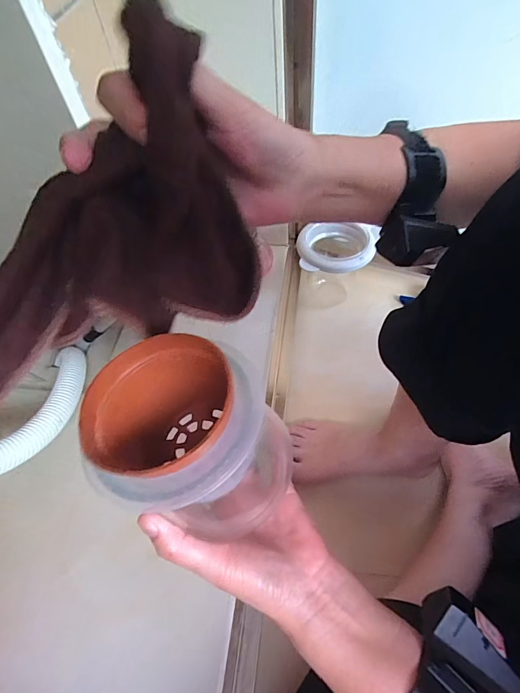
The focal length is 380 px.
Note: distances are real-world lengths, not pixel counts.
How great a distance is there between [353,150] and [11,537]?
0.569 m

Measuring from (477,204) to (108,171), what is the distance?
27.8cm

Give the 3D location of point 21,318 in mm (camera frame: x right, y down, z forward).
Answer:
(-136, -16, 240)

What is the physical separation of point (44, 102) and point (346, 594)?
20.41 inches

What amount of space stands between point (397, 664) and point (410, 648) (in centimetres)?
1.3

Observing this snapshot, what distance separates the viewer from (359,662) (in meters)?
0.230

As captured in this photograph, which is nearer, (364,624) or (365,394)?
(364,624)

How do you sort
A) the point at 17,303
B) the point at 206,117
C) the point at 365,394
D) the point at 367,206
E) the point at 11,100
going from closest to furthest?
1. the point at 206,117
2. the point at 17,303
3. the point at 367,206
4. the point at 11,100
5. the point at 365,394

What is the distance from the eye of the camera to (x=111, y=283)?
23.9cm

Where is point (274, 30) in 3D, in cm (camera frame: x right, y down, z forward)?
(2.3, -38.5, 47.3)

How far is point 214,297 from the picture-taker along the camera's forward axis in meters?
0.252

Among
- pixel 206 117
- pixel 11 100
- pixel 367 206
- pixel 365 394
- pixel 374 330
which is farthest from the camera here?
pixel 374 330

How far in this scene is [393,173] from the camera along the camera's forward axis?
27.1cm

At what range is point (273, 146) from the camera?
9.01 inches

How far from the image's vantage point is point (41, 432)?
0.464m

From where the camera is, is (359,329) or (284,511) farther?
(359,329)

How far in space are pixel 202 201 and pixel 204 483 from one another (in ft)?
0.500

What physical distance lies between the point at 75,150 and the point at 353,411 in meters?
0.494

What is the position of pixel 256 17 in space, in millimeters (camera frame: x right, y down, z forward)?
(1, -404, 481)

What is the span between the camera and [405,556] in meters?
0.461

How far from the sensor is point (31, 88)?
0.400 meters

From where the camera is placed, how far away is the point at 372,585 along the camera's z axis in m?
0.448

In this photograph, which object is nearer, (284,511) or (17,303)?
(17,303)
